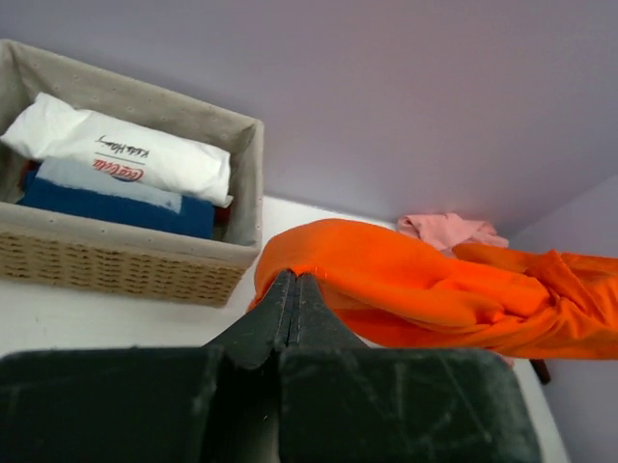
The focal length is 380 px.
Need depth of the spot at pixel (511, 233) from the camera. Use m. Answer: 0.993m.
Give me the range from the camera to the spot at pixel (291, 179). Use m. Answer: 0.749m.
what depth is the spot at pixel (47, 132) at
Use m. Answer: 0.474m.
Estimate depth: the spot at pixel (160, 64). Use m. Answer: 0.527m.
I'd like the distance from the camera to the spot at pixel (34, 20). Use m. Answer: 0.467m.
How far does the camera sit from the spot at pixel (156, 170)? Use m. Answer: 0.516m.
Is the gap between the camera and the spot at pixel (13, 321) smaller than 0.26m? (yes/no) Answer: No.
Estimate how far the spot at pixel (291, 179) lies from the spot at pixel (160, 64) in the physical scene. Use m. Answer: 0.310m.
